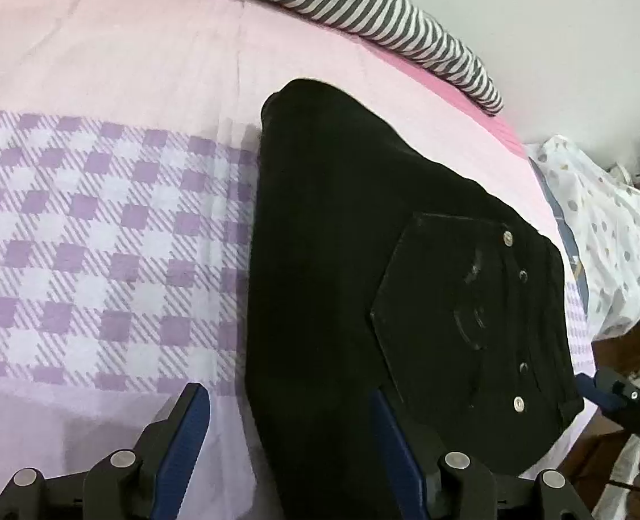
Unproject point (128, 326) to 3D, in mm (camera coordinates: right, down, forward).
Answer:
(-75, 25, 122)

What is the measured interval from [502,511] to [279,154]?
0.494 feet

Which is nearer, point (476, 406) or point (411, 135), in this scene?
point (476, 406)

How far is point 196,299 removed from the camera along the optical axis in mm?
142

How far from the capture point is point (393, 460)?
0.09 meters

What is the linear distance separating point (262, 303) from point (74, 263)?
8.1 centimetres

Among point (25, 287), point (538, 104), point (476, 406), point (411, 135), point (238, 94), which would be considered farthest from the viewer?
point (538, 104)

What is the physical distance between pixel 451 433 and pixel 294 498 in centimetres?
8.6

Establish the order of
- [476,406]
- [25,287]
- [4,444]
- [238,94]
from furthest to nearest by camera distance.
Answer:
1. [238,94]
2. [476,406]
3. [25,287]
4. [4,444]

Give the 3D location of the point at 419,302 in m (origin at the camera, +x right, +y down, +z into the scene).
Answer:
(0.047, 0.019, 0.158)

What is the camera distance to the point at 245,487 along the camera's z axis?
4.74 inches

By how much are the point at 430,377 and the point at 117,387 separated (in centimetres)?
13.5

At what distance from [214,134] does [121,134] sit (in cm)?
5.4

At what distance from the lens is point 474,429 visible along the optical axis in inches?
6.11

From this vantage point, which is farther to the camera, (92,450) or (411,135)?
(411,135)

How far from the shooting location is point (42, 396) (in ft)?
0.30

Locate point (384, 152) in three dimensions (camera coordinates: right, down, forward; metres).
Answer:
(0.030, -0.050, 0.155)

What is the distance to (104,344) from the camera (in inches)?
4.46

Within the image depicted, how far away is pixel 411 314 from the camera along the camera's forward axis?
0.15 metres

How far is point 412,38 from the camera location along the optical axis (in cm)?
39.3

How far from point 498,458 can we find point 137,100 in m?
0.29

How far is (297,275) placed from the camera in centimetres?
13.8

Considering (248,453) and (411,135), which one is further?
(411,135)
